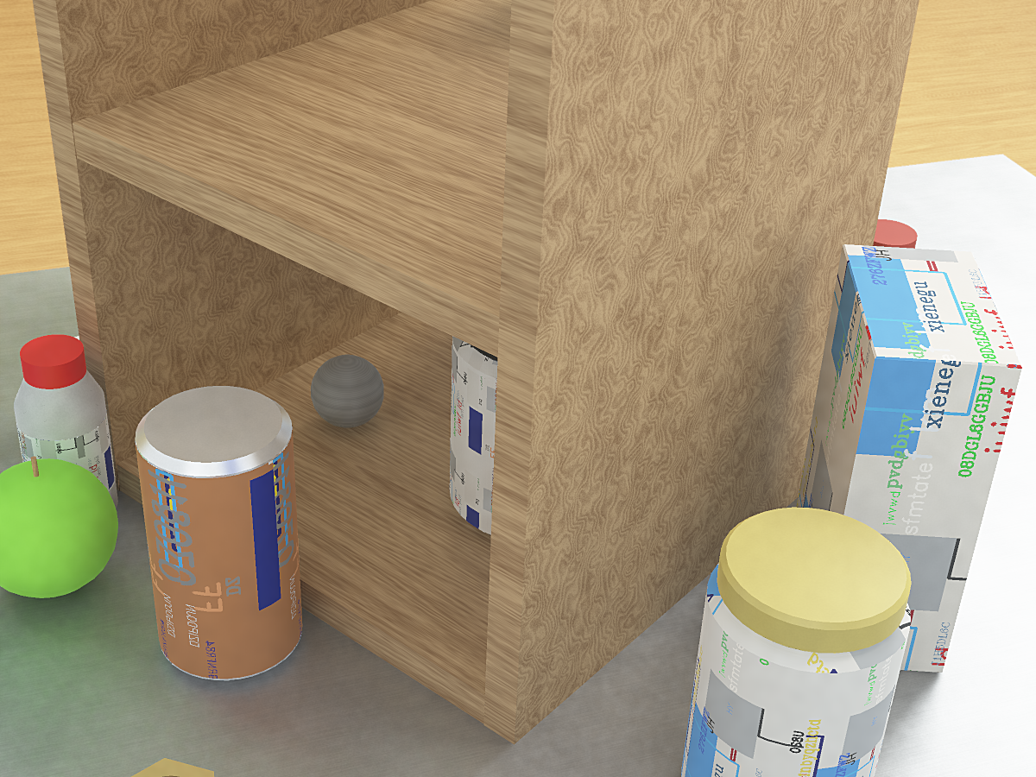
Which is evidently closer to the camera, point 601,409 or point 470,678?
point 601,409

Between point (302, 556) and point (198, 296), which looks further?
point (198, 296)

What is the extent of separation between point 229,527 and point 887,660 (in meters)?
0.27

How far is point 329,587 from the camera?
2.348 ft

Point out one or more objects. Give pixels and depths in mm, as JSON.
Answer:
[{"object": "bottle", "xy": [63, 408], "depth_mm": 735}, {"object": "can", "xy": [221, 530], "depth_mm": 634}]

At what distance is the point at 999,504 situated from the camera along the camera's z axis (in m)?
0.82

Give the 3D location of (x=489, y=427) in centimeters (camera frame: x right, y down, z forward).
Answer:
(-1.3, 1.9, 71.1)

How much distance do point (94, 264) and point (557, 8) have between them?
334 millimetres

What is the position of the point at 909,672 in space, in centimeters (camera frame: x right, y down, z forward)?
(18.4, 13.3, 70.8)

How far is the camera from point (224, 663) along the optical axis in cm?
67.4

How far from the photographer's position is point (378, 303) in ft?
3.00

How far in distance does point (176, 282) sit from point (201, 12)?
0.455 feet

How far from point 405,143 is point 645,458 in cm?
17.9

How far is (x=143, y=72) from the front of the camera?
70.8 centimetres

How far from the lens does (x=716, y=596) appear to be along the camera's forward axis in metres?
0.58

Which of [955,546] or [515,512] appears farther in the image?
[955,546]

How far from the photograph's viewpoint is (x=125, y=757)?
645 millimetres

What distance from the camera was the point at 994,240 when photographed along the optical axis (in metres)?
1.09
